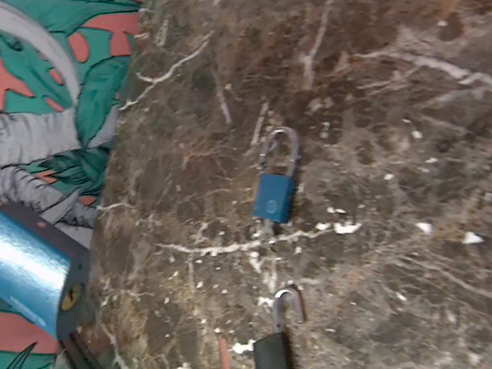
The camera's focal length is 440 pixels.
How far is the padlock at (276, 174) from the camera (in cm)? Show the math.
Real size ≈ 8.1 cm
Edge pixels: (271, 220), (283, 126)
Apparent size = √((283 − 271)² + (220 − 126)²) = 95 px
Distance = focal length × real size / apparent size = 440 × 8.1 / 95 = 37.5 cm
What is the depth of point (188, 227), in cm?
48.1
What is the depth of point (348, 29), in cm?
33.4
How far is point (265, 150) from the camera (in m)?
0.39
